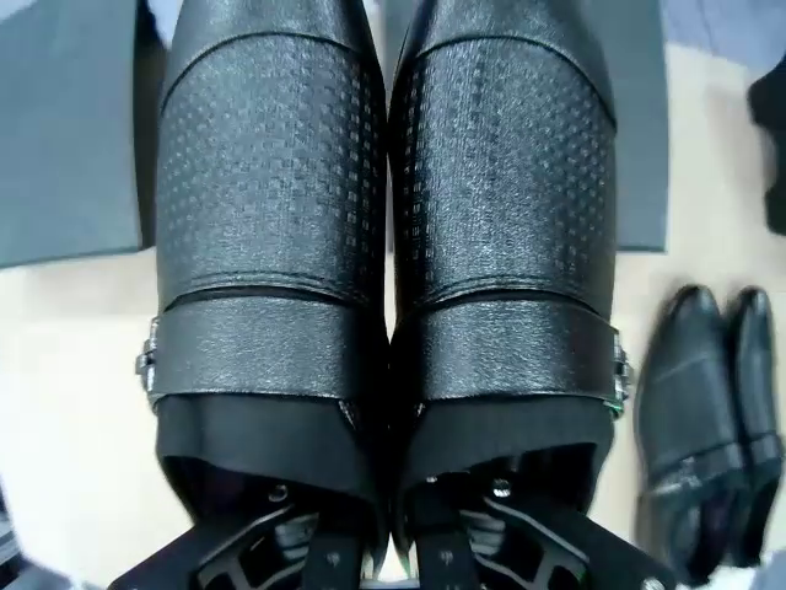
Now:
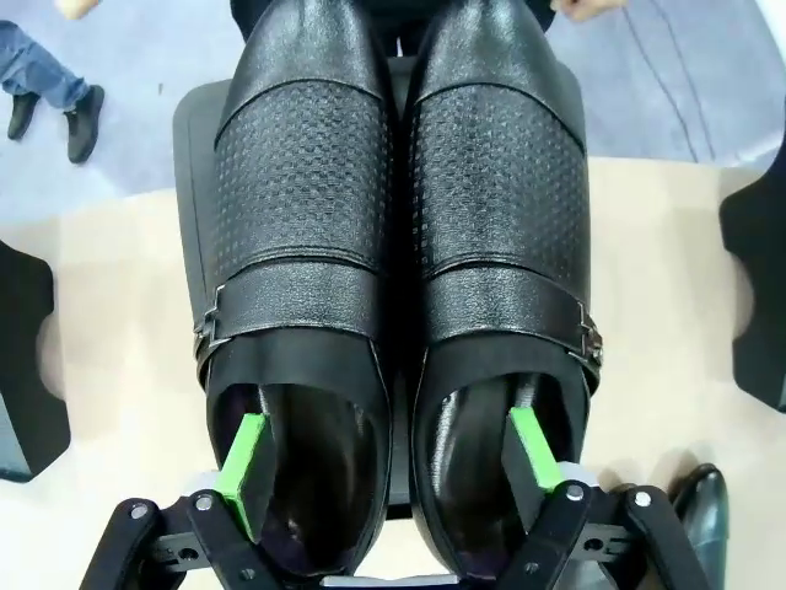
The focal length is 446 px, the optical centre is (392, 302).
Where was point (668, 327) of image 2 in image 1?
[713, 170]
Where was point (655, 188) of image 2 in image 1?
[696, 70]
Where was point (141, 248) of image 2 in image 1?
hidden
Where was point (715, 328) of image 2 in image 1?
[748, 181]
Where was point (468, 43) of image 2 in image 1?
out of view
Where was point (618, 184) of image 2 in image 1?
[669, 61]
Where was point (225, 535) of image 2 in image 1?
on the gripper
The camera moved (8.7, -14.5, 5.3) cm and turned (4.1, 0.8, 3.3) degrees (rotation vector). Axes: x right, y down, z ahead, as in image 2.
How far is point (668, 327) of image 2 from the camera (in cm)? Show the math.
In image 1: (713, 170)
Lens distortion: too large to triangulate
Depth ≈ 31.1 cm
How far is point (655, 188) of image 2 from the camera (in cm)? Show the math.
In image 1: (696, 70)
Lens distortion: too large to triangulate
Depth ≈ 31.7 cm
